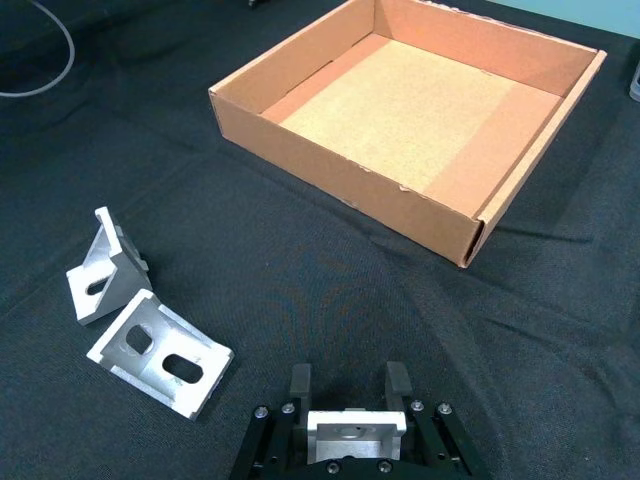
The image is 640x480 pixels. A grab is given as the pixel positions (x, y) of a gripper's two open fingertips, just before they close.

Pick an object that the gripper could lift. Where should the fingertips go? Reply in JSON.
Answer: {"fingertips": [[125, 411], [197, 309]]}

